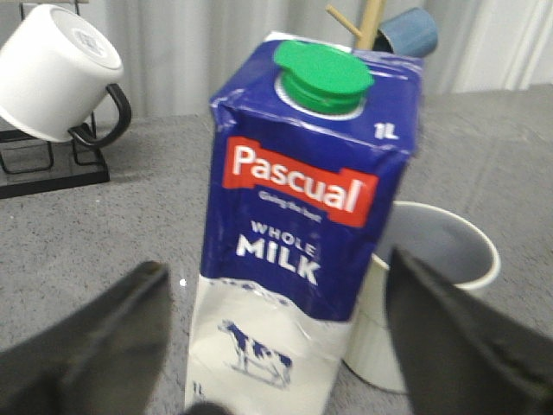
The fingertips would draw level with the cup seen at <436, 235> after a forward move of 159 mm.
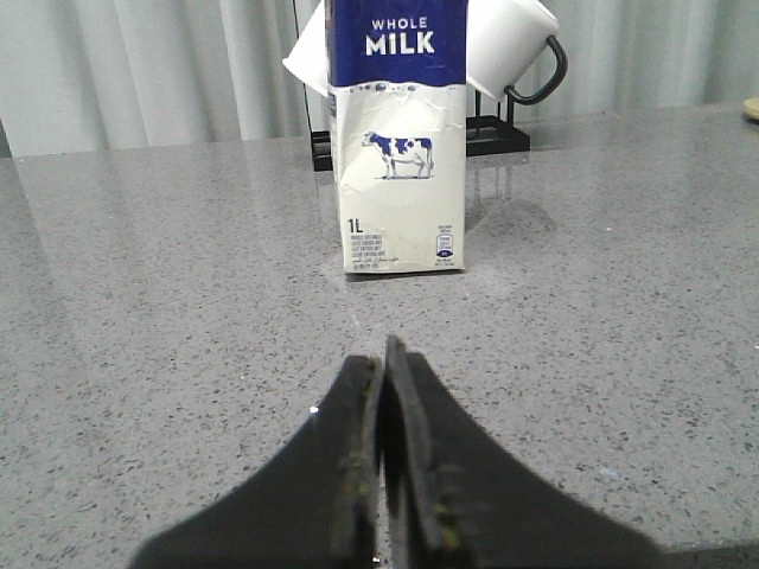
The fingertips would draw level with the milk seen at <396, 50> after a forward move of 222 mm.
